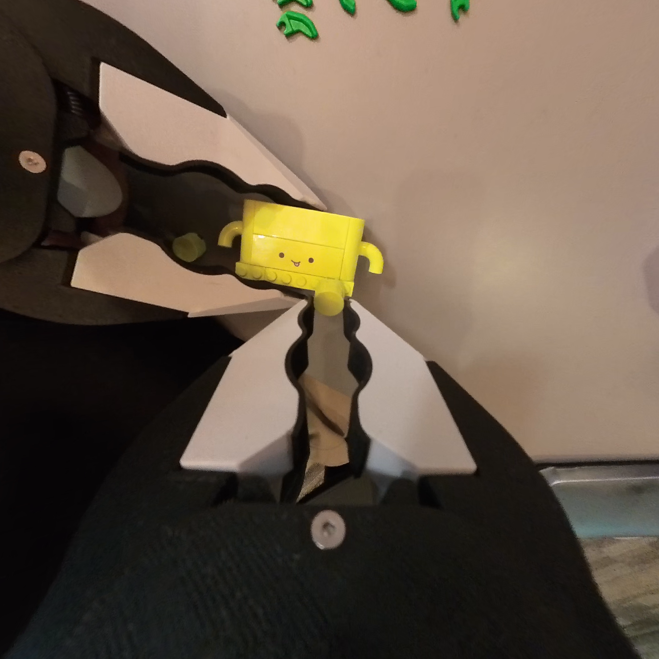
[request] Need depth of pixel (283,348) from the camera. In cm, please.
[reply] 9.8 centimetres
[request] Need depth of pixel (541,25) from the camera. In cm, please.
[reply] 13.1 centimetres
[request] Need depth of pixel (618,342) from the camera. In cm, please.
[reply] 20.5 centimetres
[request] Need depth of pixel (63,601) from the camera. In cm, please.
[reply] 4.5 centimetres
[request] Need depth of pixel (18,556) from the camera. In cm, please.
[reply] 11.8 centimetres
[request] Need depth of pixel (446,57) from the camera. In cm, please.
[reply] 13.8 centimetres
